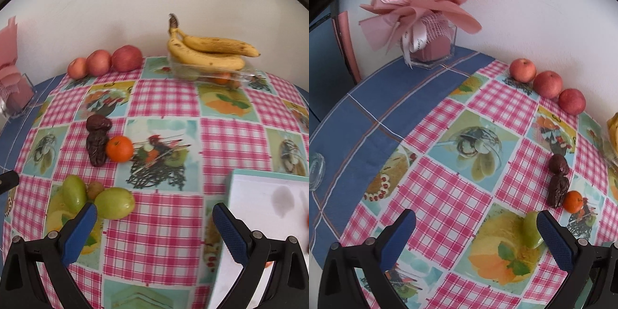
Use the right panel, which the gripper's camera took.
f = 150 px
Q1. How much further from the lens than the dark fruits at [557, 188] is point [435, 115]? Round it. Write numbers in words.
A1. Eight centimetres.

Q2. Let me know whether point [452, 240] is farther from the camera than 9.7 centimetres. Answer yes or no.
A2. Yes.

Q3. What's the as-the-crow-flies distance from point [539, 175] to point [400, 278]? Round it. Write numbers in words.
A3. Twenty-eight centimetres.

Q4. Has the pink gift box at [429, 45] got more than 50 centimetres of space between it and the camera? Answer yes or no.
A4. No.

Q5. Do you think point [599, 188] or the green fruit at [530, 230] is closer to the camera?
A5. The green fruit at [530, 230].

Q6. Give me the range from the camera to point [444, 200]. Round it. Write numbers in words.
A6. Nineteen centimetres.

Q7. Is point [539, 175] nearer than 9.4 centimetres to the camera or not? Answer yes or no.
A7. No.

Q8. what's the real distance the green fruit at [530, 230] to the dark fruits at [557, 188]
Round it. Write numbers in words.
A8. Eight centimetres.

